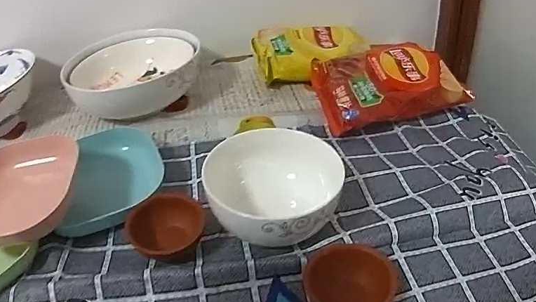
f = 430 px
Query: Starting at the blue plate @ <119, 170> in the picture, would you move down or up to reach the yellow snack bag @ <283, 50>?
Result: Up
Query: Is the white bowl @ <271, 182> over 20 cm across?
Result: No
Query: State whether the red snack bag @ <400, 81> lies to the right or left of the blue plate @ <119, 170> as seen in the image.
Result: Right
